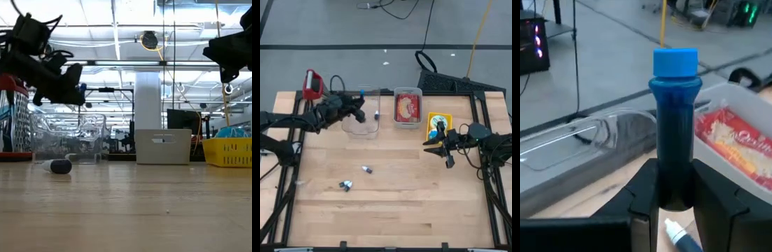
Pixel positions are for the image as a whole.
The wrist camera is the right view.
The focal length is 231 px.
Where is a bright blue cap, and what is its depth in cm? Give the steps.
Location: (675, 63)
Edge pixels: (653, 62), (697, 62)
Size in pixels = 697 - 653 = 44 px
True size ≈ 1.6 cm
Distance = focal length * true size / size in pixels = 231 * 1.6 / 44 = 8.4 cm
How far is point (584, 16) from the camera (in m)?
3.523
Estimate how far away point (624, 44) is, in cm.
283.8
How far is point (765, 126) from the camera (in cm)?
34.1
